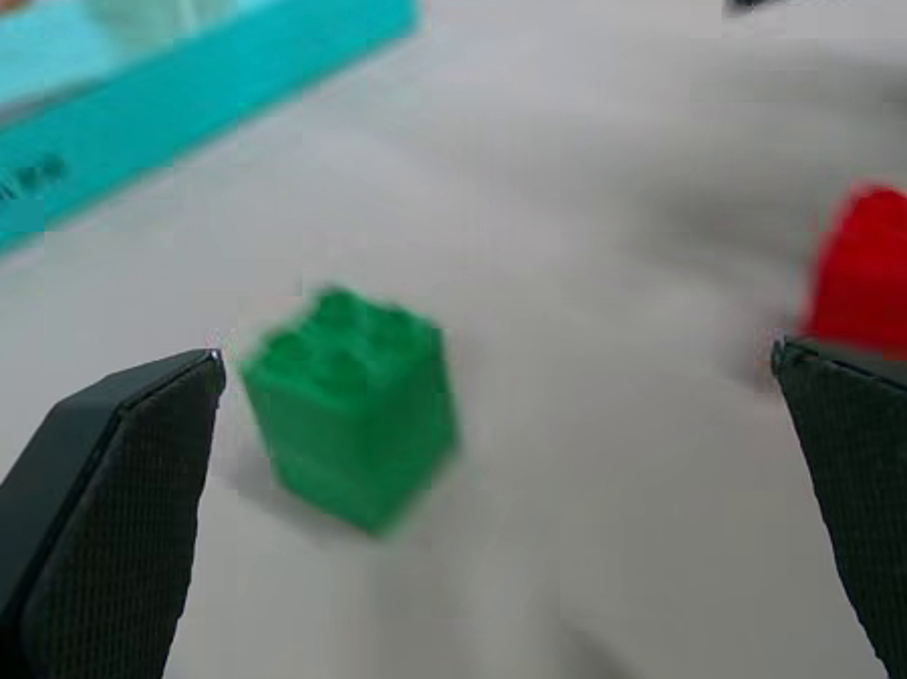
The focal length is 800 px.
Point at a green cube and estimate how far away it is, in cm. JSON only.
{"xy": [347, 387], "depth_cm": 14.6}
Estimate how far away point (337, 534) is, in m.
0.164
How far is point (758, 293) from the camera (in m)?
0.206
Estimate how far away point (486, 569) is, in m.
0.152
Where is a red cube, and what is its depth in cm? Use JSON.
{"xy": [899, 289], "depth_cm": 15.2}
